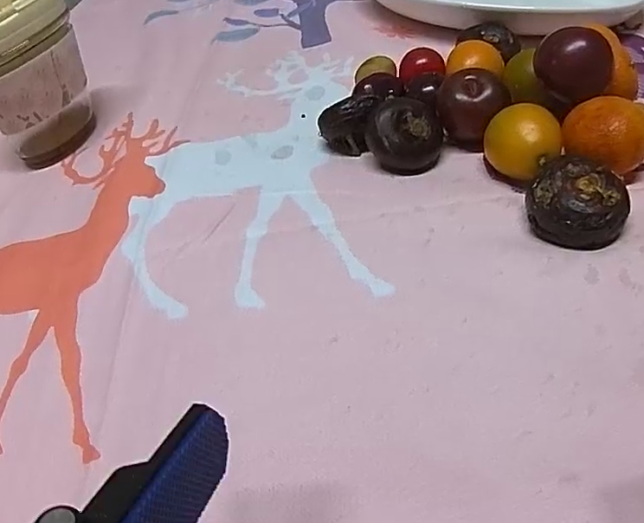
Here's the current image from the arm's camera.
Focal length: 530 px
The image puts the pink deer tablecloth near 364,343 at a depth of 19 cm.
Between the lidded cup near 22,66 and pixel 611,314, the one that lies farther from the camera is the lidded cup near 22,66.
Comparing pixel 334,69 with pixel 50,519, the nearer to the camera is pixel 50,519.
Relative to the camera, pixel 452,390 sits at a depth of 17 cm.
